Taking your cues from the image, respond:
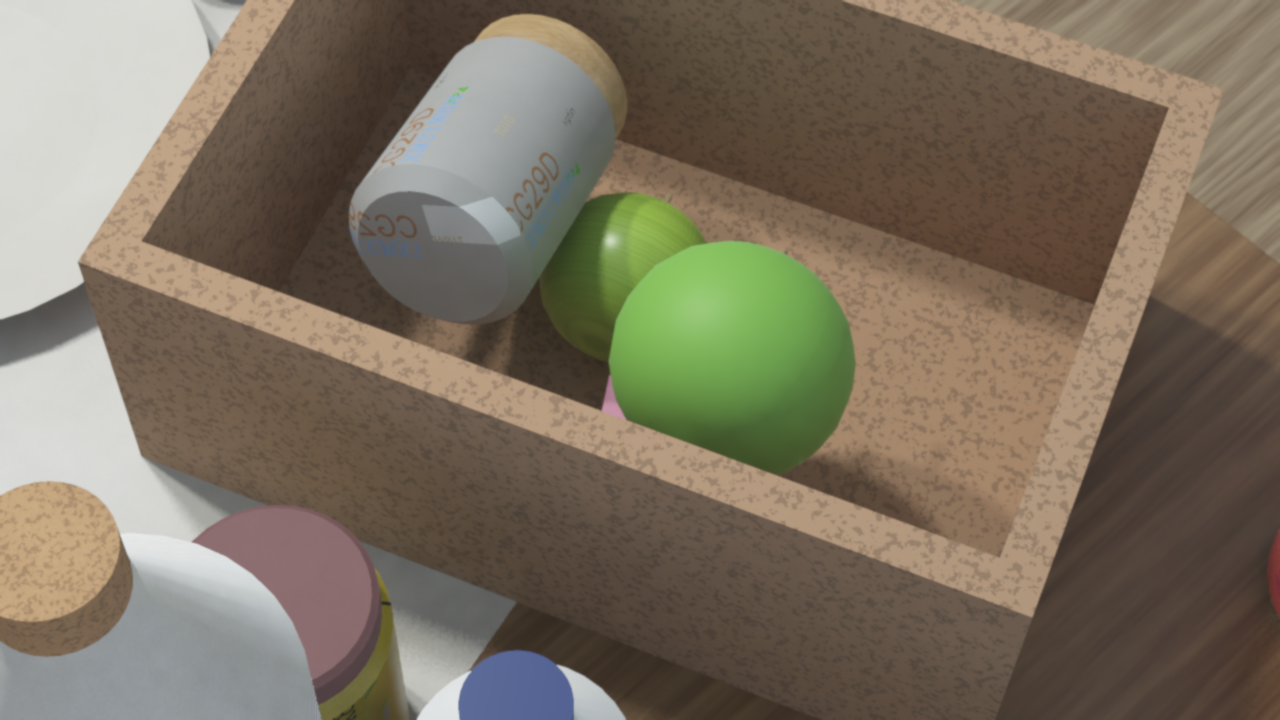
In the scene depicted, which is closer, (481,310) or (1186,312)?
(481,310)

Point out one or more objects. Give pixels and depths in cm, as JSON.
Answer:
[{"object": "jar", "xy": [490, 170], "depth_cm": 75.3}]

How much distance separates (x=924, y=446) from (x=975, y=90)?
0.125m

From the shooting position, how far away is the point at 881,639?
0.714 m

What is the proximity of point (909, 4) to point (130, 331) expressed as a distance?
26.9 centimetres

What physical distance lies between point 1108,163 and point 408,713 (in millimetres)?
290

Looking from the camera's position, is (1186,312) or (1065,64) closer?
(1065,64)

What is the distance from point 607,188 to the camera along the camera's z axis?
883 mm

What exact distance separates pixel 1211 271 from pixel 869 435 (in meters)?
0.146

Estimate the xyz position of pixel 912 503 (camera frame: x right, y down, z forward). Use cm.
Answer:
(9.2, 4.9, 81.7)

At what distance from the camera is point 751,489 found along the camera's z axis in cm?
68.6

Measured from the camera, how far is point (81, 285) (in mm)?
860

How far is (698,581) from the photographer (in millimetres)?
732

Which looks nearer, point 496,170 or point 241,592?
point 241,592

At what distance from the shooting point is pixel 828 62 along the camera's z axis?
31.83 inches

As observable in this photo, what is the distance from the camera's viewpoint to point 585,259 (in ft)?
2.625

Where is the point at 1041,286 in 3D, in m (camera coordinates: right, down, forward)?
(0.144, -0.026, 0.864)

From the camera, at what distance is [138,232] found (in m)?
0.728
